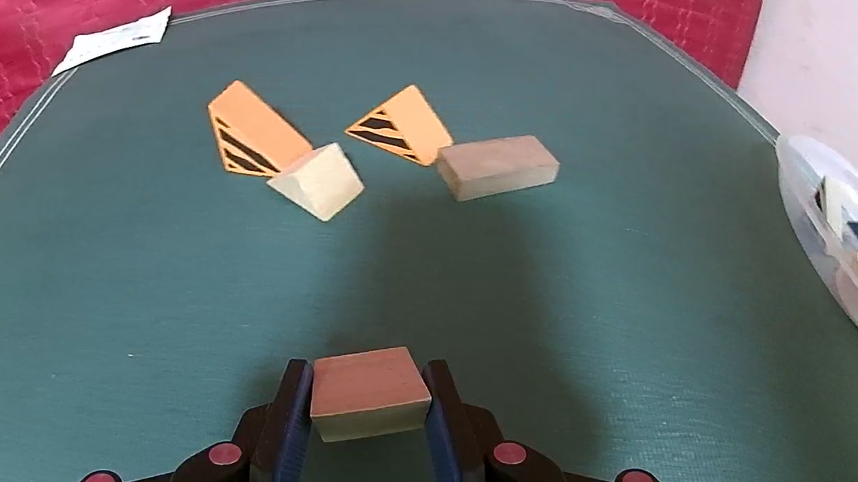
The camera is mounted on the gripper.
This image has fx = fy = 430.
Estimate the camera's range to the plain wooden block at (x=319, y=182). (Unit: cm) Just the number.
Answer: 19.7
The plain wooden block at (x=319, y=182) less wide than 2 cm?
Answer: no
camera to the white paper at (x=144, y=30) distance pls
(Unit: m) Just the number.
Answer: 0.411
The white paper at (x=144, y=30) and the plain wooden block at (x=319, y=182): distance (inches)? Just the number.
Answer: 15.9
